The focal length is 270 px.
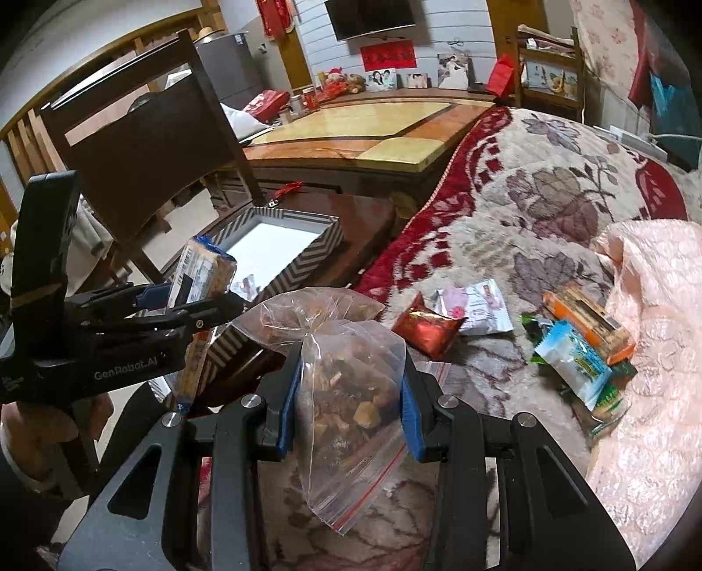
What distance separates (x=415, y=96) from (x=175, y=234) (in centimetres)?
192.1

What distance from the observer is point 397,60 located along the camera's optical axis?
1.491 meters

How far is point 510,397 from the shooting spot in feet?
0.636

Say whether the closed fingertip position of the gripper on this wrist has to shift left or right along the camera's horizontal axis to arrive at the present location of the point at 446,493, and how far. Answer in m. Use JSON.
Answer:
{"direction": "right", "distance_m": 0.022}

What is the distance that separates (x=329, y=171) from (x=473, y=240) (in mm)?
487

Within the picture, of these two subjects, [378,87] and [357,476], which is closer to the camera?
[357,476]

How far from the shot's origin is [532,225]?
0.352 m

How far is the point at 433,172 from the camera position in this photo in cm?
55.7

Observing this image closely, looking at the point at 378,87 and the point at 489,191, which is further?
the point at 378,87

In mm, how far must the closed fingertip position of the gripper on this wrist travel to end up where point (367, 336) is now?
25

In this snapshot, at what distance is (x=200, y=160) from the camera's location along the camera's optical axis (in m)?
0.485

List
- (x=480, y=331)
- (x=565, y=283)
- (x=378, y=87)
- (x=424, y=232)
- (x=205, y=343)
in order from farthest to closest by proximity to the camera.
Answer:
1. (x=378, y=87)
2. (x=424, y=232)
3. (x=565, y=283)
4. (x=480, y=331)
5. (x=205, y=343)

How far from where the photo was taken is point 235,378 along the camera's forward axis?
270 mm

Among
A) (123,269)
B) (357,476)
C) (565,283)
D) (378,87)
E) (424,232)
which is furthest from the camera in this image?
(378,87)

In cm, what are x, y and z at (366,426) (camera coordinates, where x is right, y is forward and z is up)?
(0.7, 9.2, -5.2)

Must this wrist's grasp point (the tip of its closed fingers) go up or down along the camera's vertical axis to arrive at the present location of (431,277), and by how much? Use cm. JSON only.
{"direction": "up", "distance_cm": 4.8}

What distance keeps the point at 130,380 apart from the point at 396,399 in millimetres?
119

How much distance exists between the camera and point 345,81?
1839 millimetres

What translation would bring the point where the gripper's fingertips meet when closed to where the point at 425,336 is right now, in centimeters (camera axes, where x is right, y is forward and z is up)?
(6.9, 10.3, -0.7)

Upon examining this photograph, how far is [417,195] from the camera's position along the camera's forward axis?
0.584m

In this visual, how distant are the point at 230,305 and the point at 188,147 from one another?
0.501 meters

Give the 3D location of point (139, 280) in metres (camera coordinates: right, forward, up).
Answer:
(-1.390, 1.419, 0.048)

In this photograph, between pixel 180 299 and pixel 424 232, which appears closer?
pixel 180 299

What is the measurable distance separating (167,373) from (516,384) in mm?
266

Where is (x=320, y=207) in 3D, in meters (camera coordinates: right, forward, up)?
(-0.050, 0.483, 0.148)

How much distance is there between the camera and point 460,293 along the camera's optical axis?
263 millimetres

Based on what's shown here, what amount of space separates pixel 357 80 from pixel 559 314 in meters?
2.378
